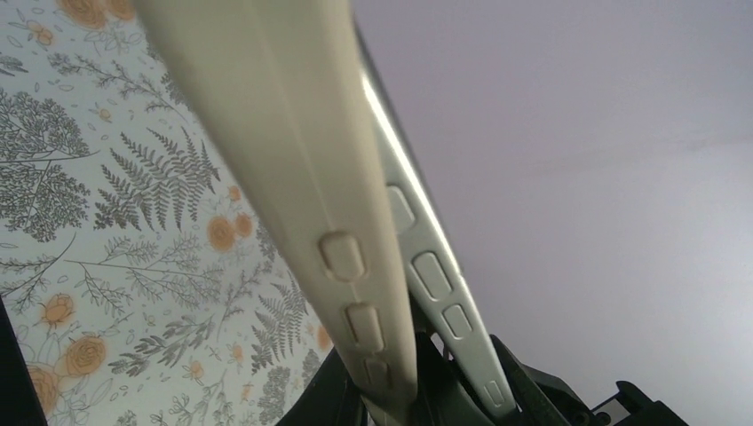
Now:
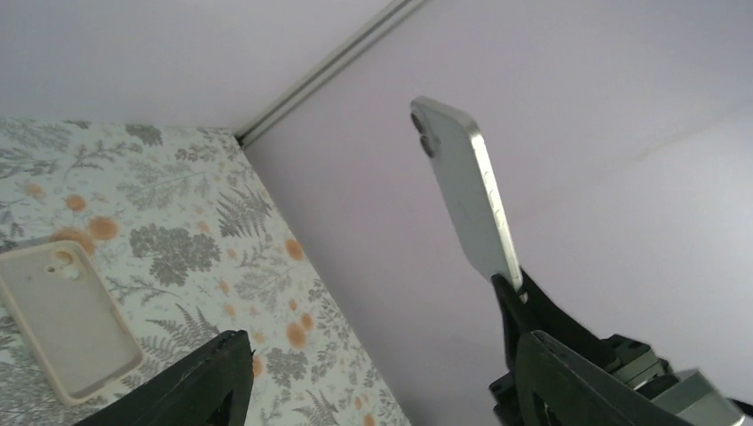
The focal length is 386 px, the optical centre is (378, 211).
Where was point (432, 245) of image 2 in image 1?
[449, 174]
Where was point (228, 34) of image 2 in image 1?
out of view
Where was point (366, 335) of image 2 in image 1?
hidden
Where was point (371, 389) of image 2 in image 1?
hidden
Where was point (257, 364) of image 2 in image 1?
[248, 225]
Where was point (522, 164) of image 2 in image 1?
[572, 118]
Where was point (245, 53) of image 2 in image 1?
out of view
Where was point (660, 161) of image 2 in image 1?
[711, 159]
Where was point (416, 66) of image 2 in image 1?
out of view
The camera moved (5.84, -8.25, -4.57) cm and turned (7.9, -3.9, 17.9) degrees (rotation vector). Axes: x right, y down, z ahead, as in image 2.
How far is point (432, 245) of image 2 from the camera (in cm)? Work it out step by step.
Match in image 1: (449, 174)
Lens distortion: small
Without the rotation = (449, 174) rotated by (-7.9, 3.9, -17.9) degrees = (469, 202)
Shift in y = 202 - 245 = -43 px
Pixels from centre = 202 - 211 = -9 px
Depth = (focal length * move down - pixels from centre * move ahead) / shift = (386 * (-8.25) - (-9) * (-4.57)) / (-43) = (-3184.5 - 41.13) / (-43) = -3225.63 / (-43) = 75.0 cm
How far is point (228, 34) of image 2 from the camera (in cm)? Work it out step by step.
Match in image 1: out of view, so can't triangulate
Depth by eye ~ 49.5 cm
